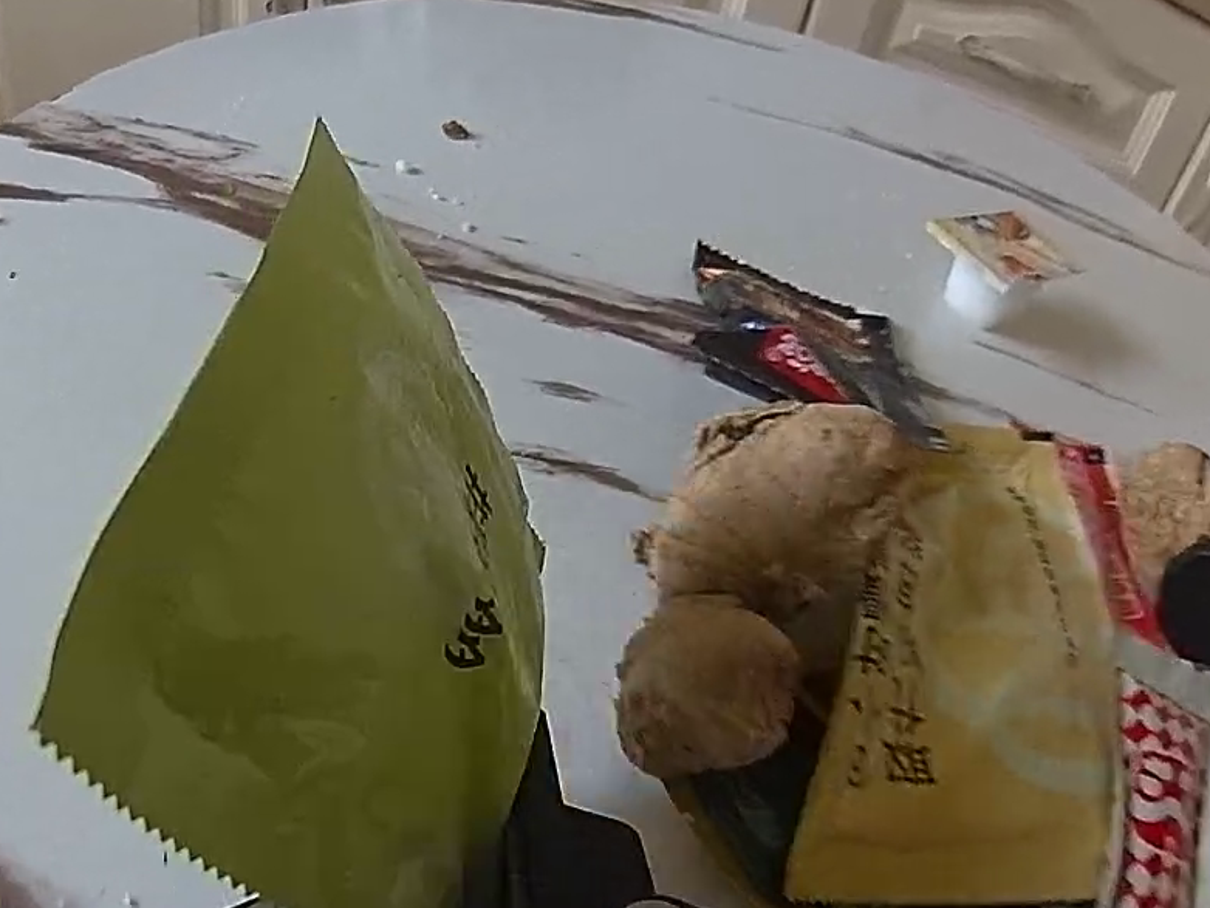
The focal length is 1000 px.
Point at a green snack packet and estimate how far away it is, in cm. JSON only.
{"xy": [296, 661], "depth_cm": 6.7}
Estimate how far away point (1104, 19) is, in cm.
66.3
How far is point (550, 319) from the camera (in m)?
0.24
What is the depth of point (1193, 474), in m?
0.14
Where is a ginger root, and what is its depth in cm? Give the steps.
Pixel: (709, 675)
Endpoints: (709, 596), (709, 769)
Size in the image = 769 - 596 = 173 px
Physical size ≈ 2.8 cm
Distance from the camera = focal length · physical size / size in the image = 1000 · 2.8 / 173 = 16.2 cm
